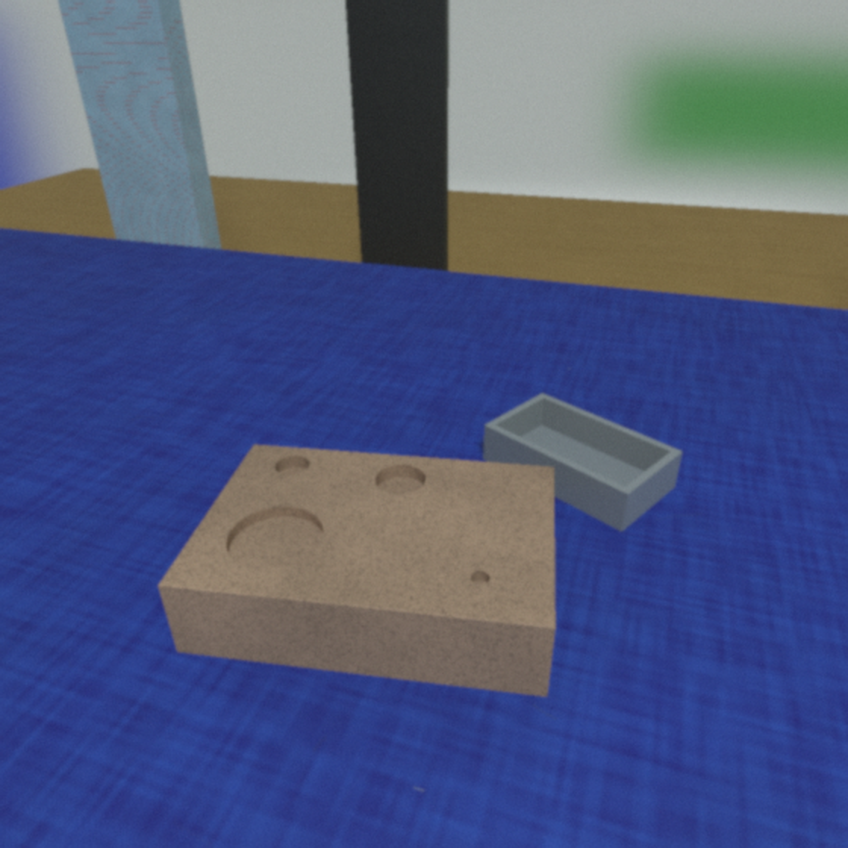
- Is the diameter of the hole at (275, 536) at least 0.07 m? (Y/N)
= N
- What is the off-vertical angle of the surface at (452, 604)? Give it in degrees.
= 90
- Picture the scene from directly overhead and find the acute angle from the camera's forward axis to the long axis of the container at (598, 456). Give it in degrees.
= 44
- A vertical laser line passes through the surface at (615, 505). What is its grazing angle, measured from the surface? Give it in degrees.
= 0
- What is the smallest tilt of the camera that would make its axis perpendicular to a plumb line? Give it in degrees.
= 31
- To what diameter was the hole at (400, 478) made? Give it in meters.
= 0.02
